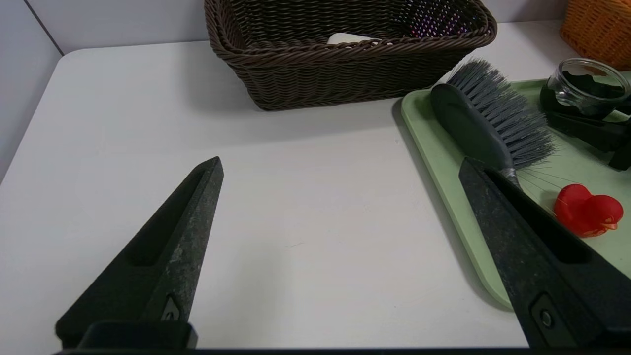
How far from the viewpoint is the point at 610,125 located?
0.333 meters

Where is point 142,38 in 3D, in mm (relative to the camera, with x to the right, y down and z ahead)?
(-243, -195, 449)

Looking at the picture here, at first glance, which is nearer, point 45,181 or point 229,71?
point 45,181

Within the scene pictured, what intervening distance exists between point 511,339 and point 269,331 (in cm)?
18.7

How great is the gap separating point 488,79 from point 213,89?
1.059 ft

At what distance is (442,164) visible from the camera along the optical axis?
34.0 cm

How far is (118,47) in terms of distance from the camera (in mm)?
448

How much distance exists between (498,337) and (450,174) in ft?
0.505

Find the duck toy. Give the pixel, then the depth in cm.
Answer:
(586, 215), 28.1 cm

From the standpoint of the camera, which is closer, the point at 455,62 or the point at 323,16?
the point at 455,62

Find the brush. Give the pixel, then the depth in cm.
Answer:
[493,118], 32.1 cm

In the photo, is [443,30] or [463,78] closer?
[463,78]

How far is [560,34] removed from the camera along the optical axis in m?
0.507

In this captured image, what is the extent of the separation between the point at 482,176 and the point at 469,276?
0.206 metres

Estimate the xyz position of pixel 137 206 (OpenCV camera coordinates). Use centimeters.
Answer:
(-16.6, 3.0, 30.1)

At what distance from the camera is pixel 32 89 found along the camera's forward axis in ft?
1.256

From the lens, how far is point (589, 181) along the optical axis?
33.1 centimetres

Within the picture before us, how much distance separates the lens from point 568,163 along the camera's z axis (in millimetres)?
344

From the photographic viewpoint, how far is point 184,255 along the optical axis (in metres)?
0.082
